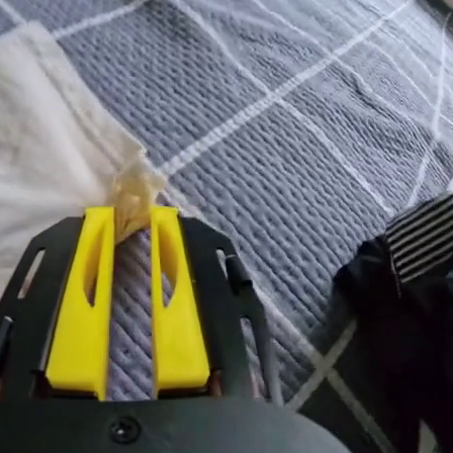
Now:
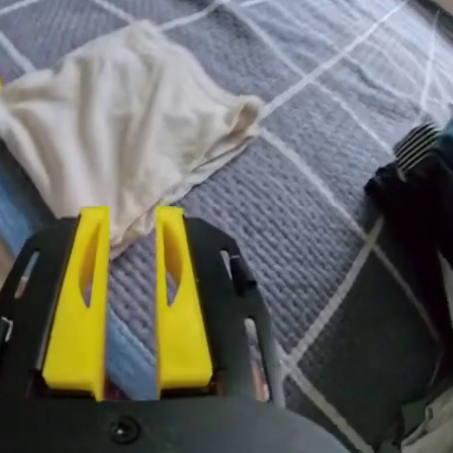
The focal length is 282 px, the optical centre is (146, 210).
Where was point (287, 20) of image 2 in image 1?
[258, 13]
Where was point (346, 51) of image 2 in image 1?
[337, 54]
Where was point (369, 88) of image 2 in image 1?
[366, 107]
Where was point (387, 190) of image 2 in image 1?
[369, 287]
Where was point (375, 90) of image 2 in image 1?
[374, 110]
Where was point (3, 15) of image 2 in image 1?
out of view
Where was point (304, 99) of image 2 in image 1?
[260, 131]
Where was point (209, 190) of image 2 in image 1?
hidden
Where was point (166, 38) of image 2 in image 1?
[58, 49]
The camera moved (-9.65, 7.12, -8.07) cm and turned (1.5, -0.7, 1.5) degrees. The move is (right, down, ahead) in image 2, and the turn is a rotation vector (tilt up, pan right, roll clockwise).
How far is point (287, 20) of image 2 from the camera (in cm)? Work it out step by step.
Match in image 1: (258, 13)
Lens distortion: too large to triangulate
Depth ≈ 36.9 cm
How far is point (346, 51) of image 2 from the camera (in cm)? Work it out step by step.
Match in image 1: (337, 54)
Lens distortion: too large to triangulate
Depth ≈ 36.0 cm
